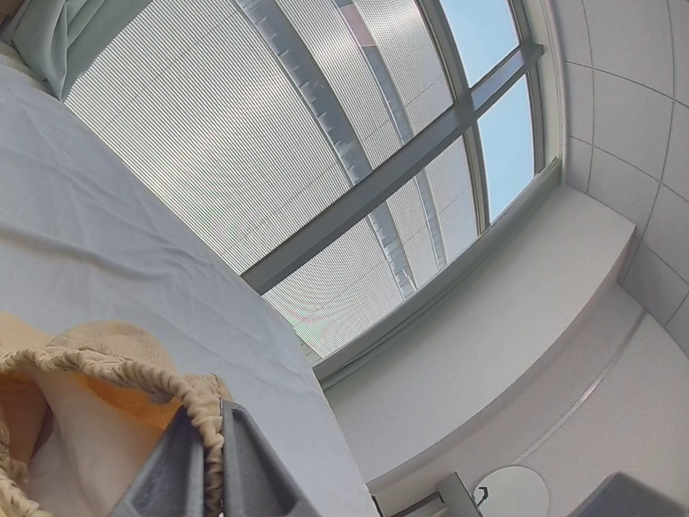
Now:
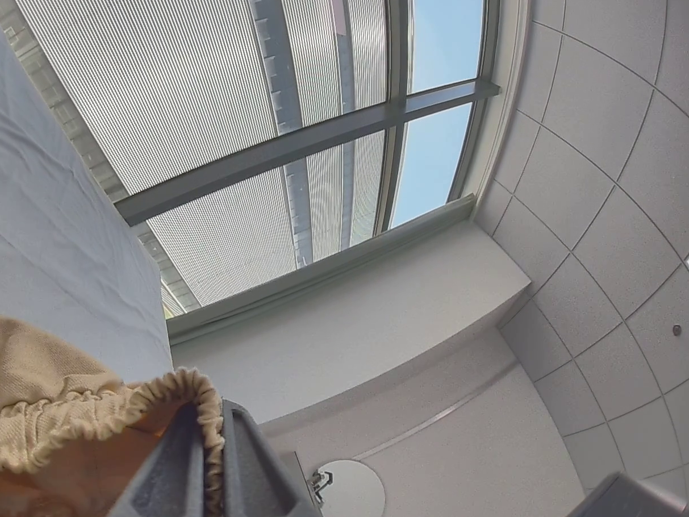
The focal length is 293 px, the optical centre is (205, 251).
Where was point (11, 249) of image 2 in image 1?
[217, 357]
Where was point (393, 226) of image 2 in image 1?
[494, 219]
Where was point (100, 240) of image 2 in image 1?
[253, 320]
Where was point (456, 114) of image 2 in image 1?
[518, 89]
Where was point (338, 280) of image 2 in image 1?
[459, 290]
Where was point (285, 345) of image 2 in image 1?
[426, 368]
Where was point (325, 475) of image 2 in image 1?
[480, 490]
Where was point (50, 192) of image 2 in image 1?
[211, 292]
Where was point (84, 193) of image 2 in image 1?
[227, 281]
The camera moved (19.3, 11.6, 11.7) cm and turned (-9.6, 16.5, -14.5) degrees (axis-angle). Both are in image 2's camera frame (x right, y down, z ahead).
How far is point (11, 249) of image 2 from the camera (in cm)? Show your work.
In image 1: (217, 357)
Lens distortion: too large to triangulate
Depth by eye ~ 54.1 cm
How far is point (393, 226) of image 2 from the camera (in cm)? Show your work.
In image 1: (494, 219)
Lens distortion: too large to triangulate
Depth by eye ~ 205.3 cm
